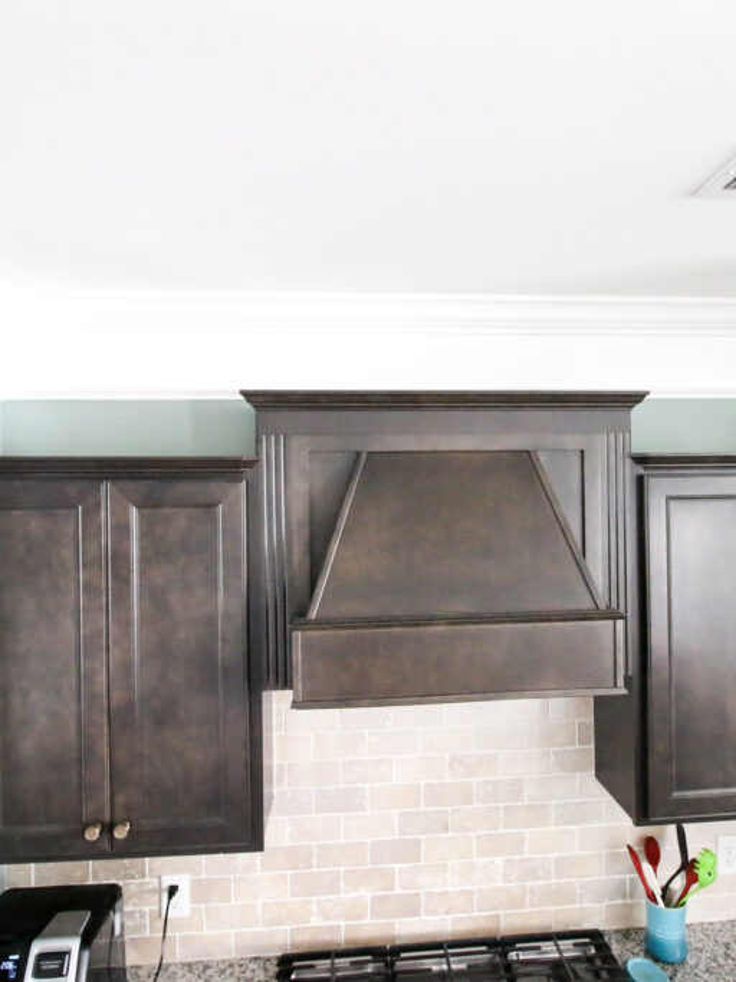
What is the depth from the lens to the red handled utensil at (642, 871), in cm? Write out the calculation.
Opposite edges: (641, 840), (663, 904)
Physical size across the line of sight ~ 19.8 cm
Size in the image = sqrt((663 - 641)**2 + (904 - 840)**2) = 68 px
Focal length ~ 700 px
Depth = focal length * physical size / size in the image = 700 * 19.8 / 68 = 203.8 cm
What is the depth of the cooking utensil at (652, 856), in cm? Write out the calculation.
Opposite edges: (649, 835), (658, 883)
Physical size across the line of sight ~ 14.7 cm
Size in the image = sqrt((658 - 649)**2 + (883 - 835)**2) = 49 px
Depth = focal length * physical size / size in the image = 700 * 14.7 / 49 = 210.0 cm
